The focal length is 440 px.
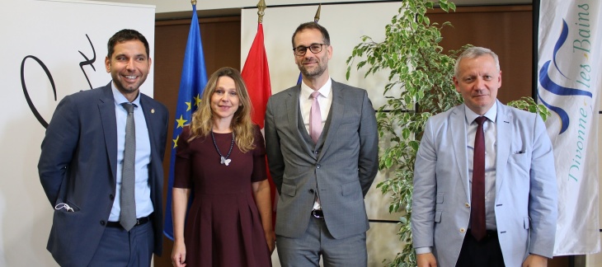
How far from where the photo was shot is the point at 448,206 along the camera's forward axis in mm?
1799

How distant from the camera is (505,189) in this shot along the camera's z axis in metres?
1.70

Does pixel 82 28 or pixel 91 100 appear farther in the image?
pixel 82 28

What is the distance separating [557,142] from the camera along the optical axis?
9.42ft

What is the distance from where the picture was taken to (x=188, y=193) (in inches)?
86.7

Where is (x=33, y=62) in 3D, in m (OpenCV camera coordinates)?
(-1.59, -0.42, 2.63)

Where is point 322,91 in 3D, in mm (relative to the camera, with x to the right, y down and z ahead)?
(104, -210, 2188)

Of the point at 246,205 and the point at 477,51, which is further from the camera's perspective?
the point at 246,205

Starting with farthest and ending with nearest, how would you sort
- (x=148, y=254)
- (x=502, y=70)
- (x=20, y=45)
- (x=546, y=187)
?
(x=502, y=70) → (x=20, y=45) → (x=148, y=254) → (x=546, y=187)

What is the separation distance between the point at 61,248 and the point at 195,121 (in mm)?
796

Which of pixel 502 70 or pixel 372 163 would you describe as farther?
pixel 502 70

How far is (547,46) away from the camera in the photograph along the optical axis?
2891 mm

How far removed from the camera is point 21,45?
2.63 meters

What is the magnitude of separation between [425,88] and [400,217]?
0.87m

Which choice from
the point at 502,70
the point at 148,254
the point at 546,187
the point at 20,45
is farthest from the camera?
the point at 502,70

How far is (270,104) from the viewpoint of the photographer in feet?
7.34

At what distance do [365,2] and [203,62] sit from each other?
1232 millimetres

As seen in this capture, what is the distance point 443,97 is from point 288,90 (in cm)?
108

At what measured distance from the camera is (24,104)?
8.60 feet

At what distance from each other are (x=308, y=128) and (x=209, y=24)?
205 centimetres

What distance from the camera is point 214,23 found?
377cm

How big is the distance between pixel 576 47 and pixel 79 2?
3.15m

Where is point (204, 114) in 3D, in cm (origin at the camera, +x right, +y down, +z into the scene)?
(-47, -9, 216)
